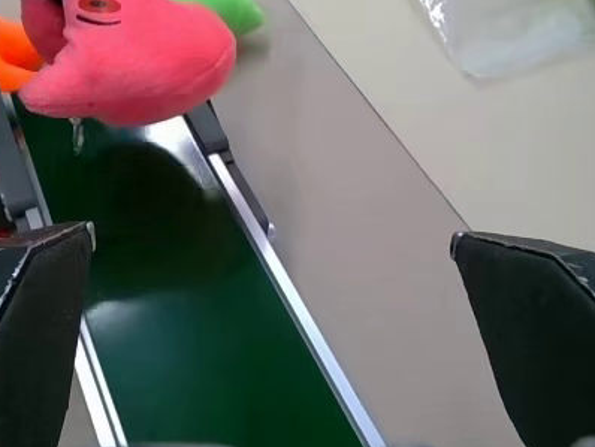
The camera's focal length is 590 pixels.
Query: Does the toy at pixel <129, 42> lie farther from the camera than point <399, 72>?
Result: No.
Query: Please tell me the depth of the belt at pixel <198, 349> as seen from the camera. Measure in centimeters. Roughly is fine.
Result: Roughly 22 centimeters.
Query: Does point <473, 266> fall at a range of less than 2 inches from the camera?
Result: No.
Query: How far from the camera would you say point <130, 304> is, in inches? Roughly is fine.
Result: It's 9 inches away.
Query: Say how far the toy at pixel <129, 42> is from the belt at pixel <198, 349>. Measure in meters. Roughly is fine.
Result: Best guess: 0.12 meters.
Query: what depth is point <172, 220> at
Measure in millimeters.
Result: 255 millimeters or so.
